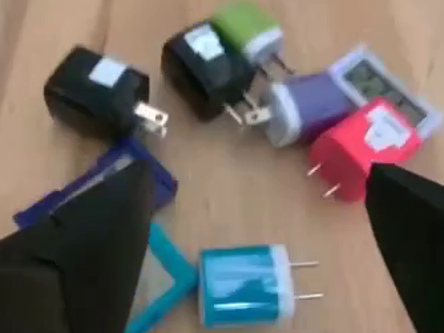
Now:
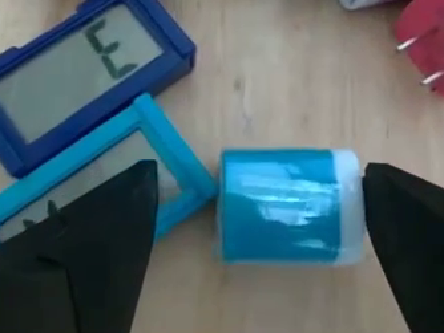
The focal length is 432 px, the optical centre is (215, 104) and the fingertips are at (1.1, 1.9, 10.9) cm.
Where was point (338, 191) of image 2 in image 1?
[276, 272]
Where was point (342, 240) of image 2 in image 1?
[280, 304]
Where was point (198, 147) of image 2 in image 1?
[183, 250]
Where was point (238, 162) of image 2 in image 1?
[212, 257]
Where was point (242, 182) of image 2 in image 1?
[215, 270]
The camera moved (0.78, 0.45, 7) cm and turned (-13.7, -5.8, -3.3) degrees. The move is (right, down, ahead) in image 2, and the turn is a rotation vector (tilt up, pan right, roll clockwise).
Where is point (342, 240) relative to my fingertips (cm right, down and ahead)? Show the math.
Match in image 1: (280, 304)
Lens distortion: small
Without the rotation = (280, 304) rotated by (13.7, 5.8, 3.3) degrees = (311, 196)
Disparity in y = 196 − 240 = -44 px
Pixels from centre = 196 − 104 = 92 px
Depth = (focal length × move down − pixels from centre × move ahead) ÷ disparity = (432 × 0.45 − 92 × 7) ÷ (-44) = (194.4 − 644) ÷ (-44) = -449.6 ÷ (-44) = 10.2 cm
Right of the camera = (x − centre x) × depth ÷ focal length = (342 − 215) × 10.2 ÷ 432 = 3.0 cm
Down from the camera = (y − centre y) × depth ÷ focal length = (240 − 104) × 10.2 ÷ 432 = 3.2 cm
Offset = (right, down, depth) − fingertips = (3.0, 3.2, 10.2) − (1.1, 1.9, 10.9) = (1.9, 1.3, -0.7) cm
Is that point where the fingertips would close? maybe
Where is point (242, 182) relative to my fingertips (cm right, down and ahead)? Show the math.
Match in image 1: (215, 270)
Lens distortion: small
Without the rotation = (215, 270) rotated by (13.7, 5.8, 3.3) degrees = (252, 161)
Disparity in y = 161 − 182 = -21 px
Pixels from centre = 161 − 104 = 57 px
Depth = (focal length × move down − pixels from centre × move ahead) ÷ disparity = (432 × 0.45 − 57 × 7) ÷ (-21) = (194.4 − 399) ÷ (-21) = -204.6 ÷ (-21) = 9.7 cm
Right of the camera = (x − centre x) × depth ÷ focal length = (242 − 215) × 9.7 ÷ 432 = 0.6 cm
Down from the camera = (y − centre y) × depth ÷ focal length = (182 − 104) × 9.7 ÷ 432 = 1.8 cm
Offset = (right, down, depth) − fingertips = (0.6, 1.8, 9.7) − (1.1, 1.9, 10.9) = (-0.5, -0.1, -1.2) cm
Is that point where the fingertips would close? yes
